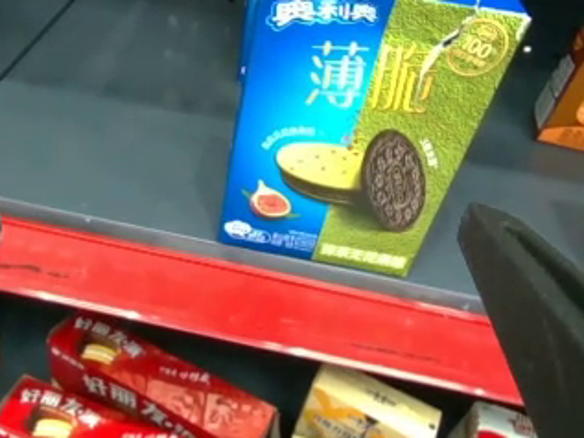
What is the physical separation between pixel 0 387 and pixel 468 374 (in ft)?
1.73

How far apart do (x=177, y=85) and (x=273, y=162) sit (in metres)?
0.17

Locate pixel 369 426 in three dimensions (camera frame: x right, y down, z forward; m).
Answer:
(0.063, 0.177, 0.522)

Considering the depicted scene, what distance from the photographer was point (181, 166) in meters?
0.33

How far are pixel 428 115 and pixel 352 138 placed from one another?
0.093 feet

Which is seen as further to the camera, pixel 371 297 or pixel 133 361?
pixel 133 361

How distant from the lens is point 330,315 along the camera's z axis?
276 mm

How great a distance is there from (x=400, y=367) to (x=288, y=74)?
14.3cm

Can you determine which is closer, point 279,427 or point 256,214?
point 256,214

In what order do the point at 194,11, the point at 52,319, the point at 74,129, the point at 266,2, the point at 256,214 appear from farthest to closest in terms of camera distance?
the point at 52,319 > the point at 194,11 > the point at 74,129 > the point at 256,214 > the point at 266,2

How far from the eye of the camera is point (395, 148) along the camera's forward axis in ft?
0.79

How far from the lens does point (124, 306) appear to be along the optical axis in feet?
0.91

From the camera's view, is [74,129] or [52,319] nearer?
[74,129]

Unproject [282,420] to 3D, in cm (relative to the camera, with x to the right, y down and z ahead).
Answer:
(-1.1, 19.8, 58.9)

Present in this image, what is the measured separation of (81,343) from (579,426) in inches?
21.18

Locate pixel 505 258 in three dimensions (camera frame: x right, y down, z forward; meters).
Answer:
(0.036, 0.007, 0.112)

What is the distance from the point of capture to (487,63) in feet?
0.73

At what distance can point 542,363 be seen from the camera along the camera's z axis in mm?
101

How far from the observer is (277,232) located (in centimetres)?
27.0

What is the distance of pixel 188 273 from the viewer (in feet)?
0.90

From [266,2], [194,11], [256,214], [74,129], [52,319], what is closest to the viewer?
[266,2]

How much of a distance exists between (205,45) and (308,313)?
0.24m

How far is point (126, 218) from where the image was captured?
28.4cm
